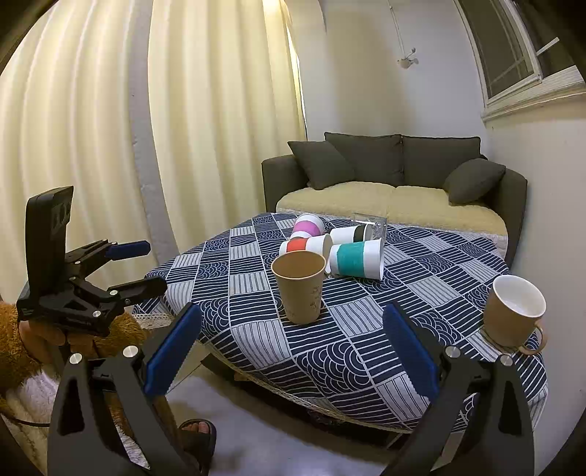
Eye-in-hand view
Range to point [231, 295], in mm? I'd estimate 376 mm.
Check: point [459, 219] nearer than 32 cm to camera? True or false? false
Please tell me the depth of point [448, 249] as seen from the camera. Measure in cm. Looks like 44.2 cm.
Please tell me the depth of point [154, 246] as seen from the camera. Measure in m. Approximately 0.865 m.
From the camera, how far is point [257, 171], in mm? Somewhere near 1436 mm.
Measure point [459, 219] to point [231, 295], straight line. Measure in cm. ~87.2 cm
